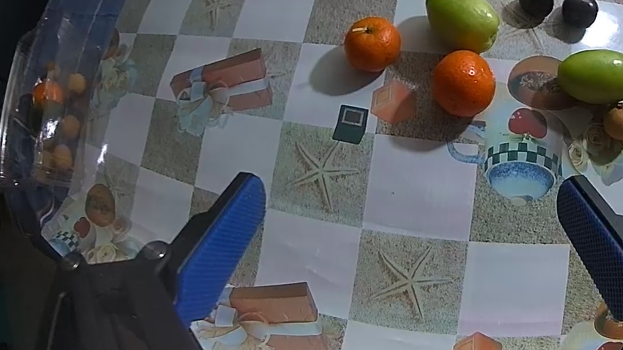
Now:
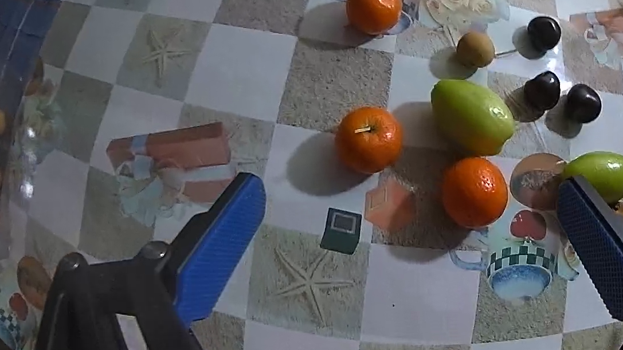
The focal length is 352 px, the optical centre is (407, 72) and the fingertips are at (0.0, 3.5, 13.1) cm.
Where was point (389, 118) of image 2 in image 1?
[386, 23]
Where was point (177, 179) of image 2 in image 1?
[223, 95]
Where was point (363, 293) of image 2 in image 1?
[367, 181]
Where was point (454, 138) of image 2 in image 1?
[447, 40]
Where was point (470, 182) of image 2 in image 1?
[452, 67]
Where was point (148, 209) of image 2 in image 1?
[199, 123]
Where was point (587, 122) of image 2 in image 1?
[588, 27]
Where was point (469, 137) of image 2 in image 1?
[455, 33]
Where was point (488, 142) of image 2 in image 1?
[473, 36]
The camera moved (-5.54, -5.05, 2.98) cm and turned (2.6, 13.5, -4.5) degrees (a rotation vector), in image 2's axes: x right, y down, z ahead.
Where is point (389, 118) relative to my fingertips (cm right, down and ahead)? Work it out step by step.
Same point in image 1: (386, 23)
Lens distortion: small
Without the rotation = (386, 23) rotated by (-2.6, -13.5, 4.5) degrees = (304, 33)
Shift in x = 304 - 389 = -85 px
Pixels from centre = 304 - 407 = -103 px
Depth = (focal length * move right - pixels from centre * move ahead) / shift = (352 * (-5.54) - (-103) * 2.98) / (-85) = (-1950.08 - (-306.94)) / (-85) = -1643.14 / (-85) = 19.3 cm
Right of the camera = (x - centre x) * depth / focal length = (389 - 407) * 19.3 / 352 = -1.0 cm
Down from the camera = (y - centre y) * depth / focal length = (118 - 72) * 19.3 / 352 = 2.5 cm
From the fingertips = (right, down, depth) - fingertips = (-1.0, 2.5, 19.3) - (0.0, 3.5, 13.1) = (-1.0, -1.0, 6.2) cm
Would the fingertips close on that exact spot? no
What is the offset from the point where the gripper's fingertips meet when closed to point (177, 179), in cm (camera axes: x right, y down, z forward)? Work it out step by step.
Same point in image 1: (223, 95)
Lens distortion: too large to triangulate
Depth ≈ 17.5 cm
Right of the camera ≈ -14.1 cm
Down from the camera ≈ 6.6 cm
From the fingertips = (right, down, depth) - fingertips = (-14.1, 6.6, 17.5) - (0.0, 3.5, 13.1) = (-14.1, 3.1, 4.4) cm
Would the fingertips close on that exact spot? no
